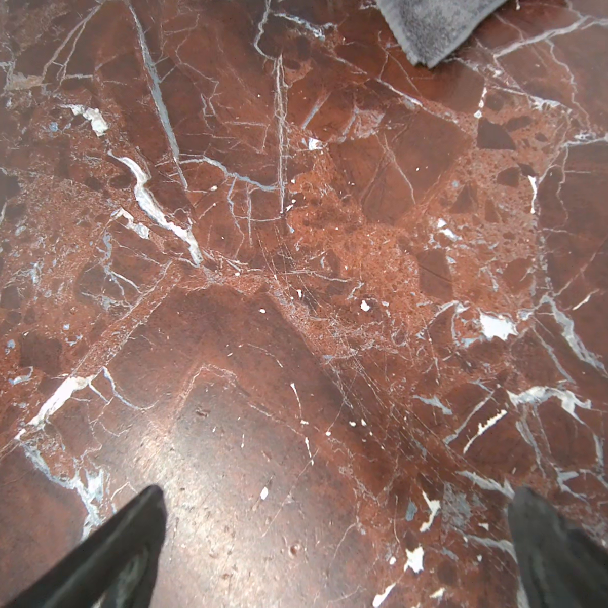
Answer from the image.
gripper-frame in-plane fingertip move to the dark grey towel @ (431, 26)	right: 8 cm and up: 15 cm
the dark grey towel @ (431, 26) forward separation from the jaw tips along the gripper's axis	28 cm
